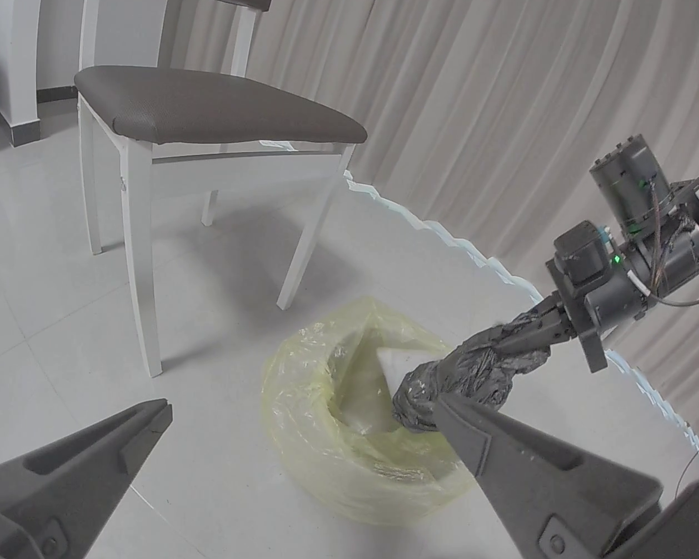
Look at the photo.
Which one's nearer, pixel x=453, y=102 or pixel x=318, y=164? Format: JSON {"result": "pixel x=318, y=164"}
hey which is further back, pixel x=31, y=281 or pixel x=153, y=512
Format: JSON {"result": "pixel x=31, y=281"}
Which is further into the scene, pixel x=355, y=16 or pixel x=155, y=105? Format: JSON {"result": "pixel x=355, y=16"}
